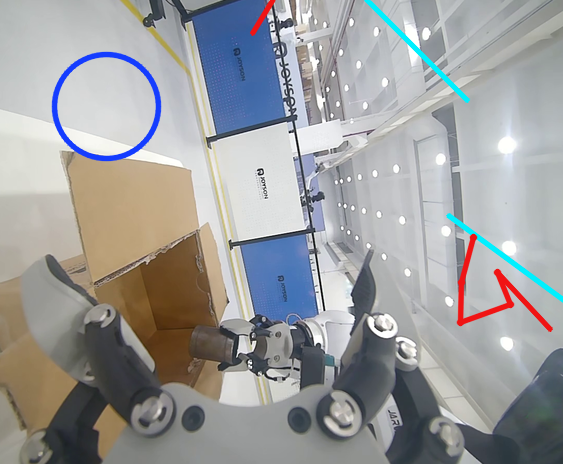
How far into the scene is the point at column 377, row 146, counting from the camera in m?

7.03 metres.

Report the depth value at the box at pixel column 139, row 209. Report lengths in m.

0.28 metres.

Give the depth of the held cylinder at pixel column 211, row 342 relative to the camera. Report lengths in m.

0.36 metres.

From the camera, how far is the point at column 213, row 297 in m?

0.52 metres.

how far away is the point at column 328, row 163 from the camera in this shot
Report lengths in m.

7.28 metres.

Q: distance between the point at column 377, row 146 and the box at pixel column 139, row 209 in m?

7.61 metres.

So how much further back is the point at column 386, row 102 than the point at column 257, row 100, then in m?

2.83 metres.

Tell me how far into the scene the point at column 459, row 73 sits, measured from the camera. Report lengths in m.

3.93 metres.

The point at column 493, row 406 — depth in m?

4.32 metres.

